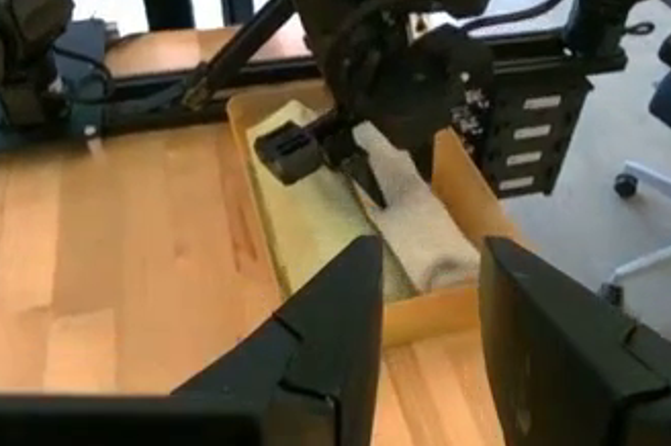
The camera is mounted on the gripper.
Query: If the gripper's fingertips can travel only 900 mm, is the basket at (416, 318) out of reach? (yes/no)
Result: No
Query: Is the grey roll down or up from the basket at (416, 318) as it appears in the image?
Result: up
